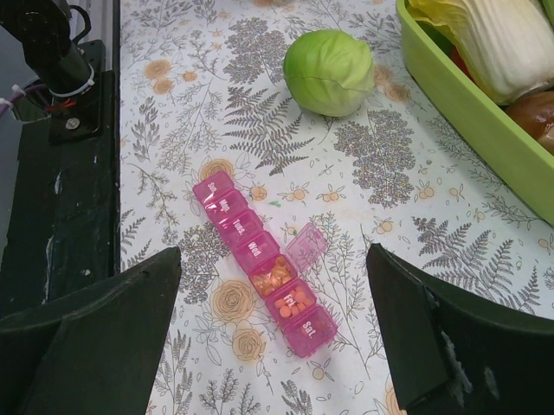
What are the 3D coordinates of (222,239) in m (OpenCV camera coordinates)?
(-0.056, 0.028, 0.347)

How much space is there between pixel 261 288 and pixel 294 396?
0.297ft

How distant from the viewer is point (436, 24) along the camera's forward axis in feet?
1.166

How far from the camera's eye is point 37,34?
37.8 cm

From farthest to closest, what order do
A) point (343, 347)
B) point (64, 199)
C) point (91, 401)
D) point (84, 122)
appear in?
point (84, 122) > point (64, 199) > point (343, 347) > point (91, 401)

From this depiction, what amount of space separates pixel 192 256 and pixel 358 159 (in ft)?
0.670

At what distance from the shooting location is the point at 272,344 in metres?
0.294

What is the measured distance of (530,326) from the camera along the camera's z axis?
0.065 metres

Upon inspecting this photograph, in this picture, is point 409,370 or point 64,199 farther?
point 64,199

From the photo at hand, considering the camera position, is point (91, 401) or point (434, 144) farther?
point (434, 144)

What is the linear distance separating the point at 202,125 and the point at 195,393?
0.970 ft

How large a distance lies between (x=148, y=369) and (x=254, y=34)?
0.495 metres

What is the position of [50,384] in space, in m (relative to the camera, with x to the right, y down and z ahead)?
(-0.044, 0.034, 0.065)

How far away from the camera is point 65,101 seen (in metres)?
0.457

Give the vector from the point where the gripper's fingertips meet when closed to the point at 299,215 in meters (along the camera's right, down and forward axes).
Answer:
(0.024, -0.015, 0.200)

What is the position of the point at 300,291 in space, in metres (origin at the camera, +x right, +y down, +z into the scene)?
(0.020, 0.069, 0.291)

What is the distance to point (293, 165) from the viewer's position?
379 mm

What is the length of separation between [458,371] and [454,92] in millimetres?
321

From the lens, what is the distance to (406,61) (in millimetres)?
411

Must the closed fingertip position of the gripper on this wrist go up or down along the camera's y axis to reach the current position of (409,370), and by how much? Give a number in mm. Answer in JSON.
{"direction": "down", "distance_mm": 30}

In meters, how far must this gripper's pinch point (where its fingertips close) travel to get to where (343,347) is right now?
0.177

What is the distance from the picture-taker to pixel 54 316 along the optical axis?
75 millimetres

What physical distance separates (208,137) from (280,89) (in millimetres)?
113

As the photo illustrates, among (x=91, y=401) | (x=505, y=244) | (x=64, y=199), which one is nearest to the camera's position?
(x=91, y=401)

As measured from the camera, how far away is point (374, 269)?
14.0 cm

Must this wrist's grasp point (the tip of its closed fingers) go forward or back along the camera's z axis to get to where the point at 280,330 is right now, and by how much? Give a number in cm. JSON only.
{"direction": "forward", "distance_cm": 14.9}

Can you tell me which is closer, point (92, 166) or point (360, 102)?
point (360, 102)
